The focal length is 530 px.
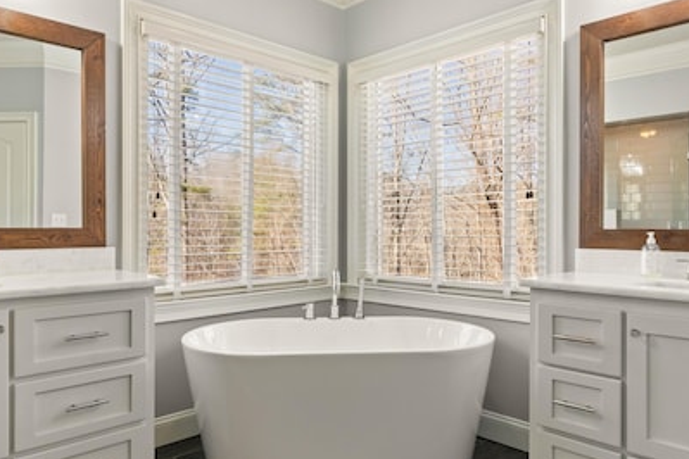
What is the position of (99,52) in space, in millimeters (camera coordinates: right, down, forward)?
(-1122, -807, 2455)

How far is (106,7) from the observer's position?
2502mm

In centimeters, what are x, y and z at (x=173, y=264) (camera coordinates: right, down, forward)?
(-88, 19, 275)

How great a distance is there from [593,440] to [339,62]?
8.67ft

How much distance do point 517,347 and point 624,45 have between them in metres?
1.47

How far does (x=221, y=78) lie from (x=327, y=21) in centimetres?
92

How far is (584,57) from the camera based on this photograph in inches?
96.3

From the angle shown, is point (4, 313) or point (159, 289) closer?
point (4, 313)

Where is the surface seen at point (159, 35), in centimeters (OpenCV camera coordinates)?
(-92, -97, 268)

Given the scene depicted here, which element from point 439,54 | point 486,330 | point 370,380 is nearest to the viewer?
point 370,380

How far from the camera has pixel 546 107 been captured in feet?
8.49

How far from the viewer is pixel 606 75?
7.83 feet

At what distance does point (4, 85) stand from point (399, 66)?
2.06 meters

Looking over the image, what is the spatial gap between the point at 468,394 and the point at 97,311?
1.51 metres

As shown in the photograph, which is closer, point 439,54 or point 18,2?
point 18,2

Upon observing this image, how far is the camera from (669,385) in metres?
1.70

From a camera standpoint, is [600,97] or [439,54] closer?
[600,97]

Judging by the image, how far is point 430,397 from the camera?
7.11 feet

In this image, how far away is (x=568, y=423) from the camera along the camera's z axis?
192 centimetres

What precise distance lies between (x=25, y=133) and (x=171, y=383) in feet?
4.50

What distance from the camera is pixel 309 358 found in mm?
2084

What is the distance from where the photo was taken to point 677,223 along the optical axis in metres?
2.18

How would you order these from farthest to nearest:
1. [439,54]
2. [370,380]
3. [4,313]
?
1. [439,54]
2. [370,380]
3. [4,313]
